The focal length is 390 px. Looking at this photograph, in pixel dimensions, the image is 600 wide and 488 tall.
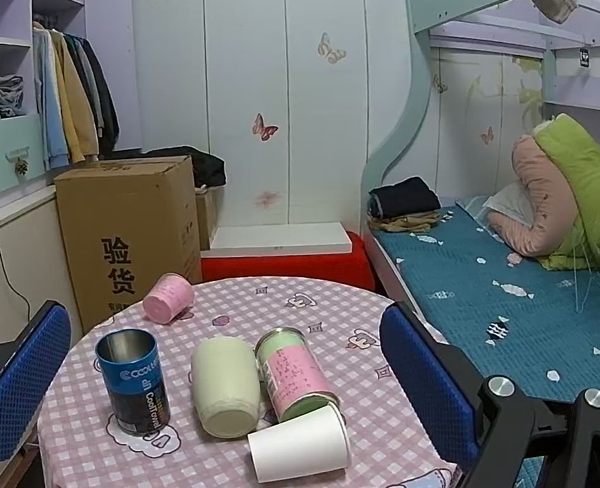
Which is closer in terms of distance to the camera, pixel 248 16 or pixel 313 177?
pixel 248 16

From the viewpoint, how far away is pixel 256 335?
581 millimetres

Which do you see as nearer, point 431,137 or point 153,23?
point 153,23

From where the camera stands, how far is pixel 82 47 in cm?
135.2

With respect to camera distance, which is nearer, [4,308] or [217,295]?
[217,295]

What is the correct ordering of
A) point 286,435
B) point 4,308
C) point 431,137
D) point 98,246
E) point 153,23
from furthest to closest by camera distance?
1. point 431,137
2. point 153,23
3. point 98,246
4. point 4,308
5. point 286,435

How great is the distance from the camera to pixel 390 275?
1519mm

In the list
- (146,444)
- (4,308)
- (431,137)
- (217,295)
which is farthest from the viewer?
(431,137)

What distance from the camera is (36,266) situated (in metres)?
1.056

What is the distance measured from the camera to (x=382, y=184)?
1.944 metres

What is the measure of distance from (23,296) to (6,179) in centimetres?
40.1

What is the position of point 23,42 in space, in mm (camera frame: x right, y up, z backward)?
(-986, 725, -1001)

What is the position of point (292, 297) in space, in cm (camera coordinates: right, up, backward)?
(-1.2, -9.5, -69.5)

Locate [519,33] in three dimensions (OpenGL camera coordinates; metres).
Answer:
(1.290, 1.076, -1.665)

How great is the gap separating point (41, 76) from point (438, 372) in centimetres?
158.7

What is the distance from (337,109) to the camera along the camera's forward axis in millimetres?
1816

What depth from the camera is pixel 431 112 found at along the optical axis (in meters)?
1.838

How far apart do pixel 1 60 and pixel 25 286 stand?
0.906 m

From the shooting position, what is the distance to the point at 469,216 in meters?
1.897

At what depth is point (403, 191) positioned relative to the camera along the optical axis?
175.8cm

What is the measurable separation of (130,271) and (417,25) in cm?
169.0

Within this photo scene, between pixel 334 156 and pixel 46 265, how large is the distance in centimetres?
139.7

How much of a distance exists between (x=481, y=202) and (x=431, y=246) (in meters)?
0.569
